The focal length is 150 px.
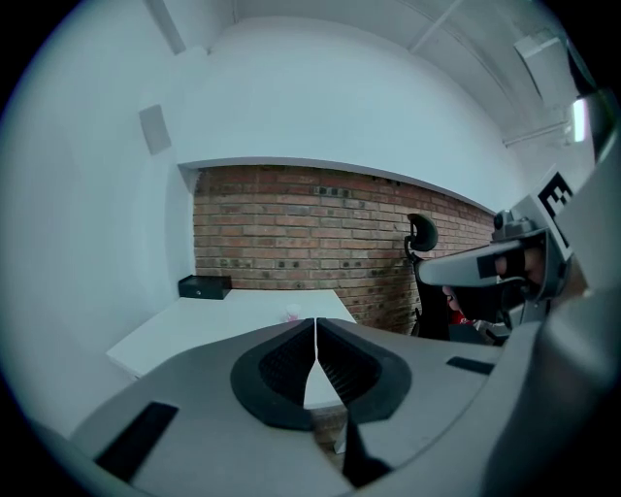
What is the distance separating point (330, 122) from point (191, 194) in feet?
2.712

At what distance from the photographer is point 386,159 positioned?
66.2cm

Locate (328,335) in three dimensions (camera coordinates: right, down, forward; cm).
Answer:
(1.1, 6.1, 9.2)

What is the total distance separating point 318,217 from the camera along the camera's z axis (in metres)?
0.791

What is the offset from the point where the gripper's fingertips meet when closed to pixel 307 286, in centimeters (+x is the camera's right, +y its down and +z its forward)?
(-3.9, 16.9, 70.7)

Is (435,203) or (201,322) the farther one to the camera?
(435,203)

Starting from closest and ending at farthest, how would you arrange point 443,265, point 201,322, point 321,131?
point 443,265 → point 201,322 → point 321,131

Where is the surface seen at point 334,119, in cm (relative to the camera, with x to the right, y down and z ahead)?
(10.9, -64.2, 59.5)

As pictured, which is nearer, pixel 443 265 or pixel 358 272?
pixel 443 265

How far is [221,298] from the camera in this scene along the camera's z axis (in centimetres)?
61.5

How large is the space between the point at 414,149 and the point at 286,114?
0.751 m

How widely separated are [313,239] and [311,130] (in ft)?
1.811

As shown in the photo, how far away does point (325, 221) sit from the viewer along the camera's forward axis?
31.45 inches

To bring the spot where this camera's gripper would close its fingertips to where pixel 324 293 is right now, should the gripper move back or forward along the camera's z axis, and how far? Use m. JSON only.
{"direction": "forward", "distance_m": 0.670}

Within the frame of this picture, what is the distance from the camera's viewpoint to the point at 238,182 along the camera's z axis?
70.5cm

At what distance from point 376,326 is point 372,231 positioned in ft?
2.218

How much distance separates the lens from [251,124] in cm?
54.0

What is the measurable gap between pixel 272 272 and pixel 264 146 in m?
0.630

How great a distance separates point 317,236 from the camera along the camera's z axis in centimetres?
80.0

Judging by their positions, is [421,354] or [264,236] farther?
[264,236]

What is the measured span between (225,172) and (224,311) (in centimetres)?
70.5

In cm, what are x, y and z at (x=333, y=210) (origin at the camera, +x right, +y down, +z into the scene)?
(11.6, -21.0, 79.9)

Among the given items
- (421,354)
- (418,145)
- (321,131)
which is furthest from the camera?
(418,145)

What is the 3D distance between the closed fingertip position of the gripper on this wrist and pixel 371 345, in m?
0.051

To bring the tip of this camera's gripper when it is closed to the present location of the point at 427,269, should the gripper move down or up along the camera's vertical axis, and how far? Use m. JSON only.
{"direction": "up", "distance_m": 0.032}

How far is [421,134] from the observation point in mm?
674

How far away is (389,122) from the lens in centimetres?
63.6
